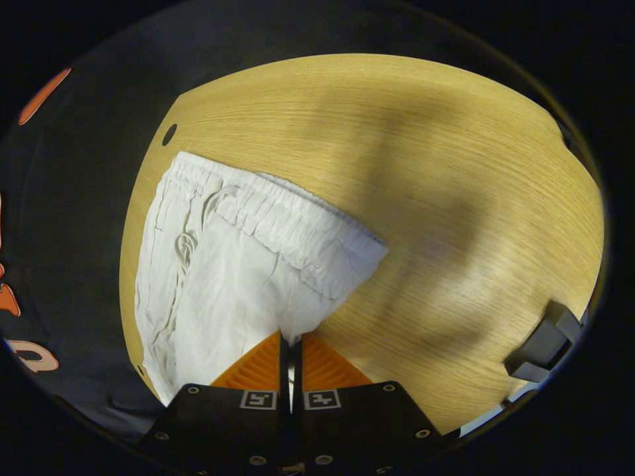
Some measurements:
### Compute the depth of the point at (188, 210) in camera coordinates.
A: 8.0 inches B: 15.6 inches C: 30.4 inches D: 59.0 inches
A: 8.0 inches

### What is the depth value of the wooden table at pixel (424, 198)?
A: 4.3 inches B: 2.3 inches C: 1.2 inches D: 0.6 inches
A: 4.3 inches

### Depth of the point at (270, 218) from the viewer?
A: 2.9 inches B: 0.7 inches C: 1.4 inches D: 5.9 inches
D: 5.9 inches

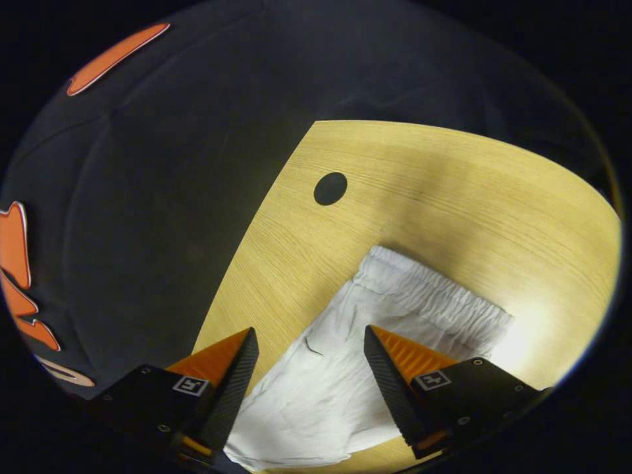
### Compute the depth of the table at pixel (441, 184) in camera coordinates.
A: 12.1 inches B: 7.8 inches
B: 7.8 inches

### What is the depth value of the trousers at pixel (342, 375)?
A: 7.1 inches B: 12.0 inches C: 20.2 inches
A: 7.1 inches

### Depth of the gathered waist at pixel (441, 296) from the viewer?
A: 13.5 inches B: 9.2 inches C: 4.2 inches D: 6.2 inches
D: 6.2 inches

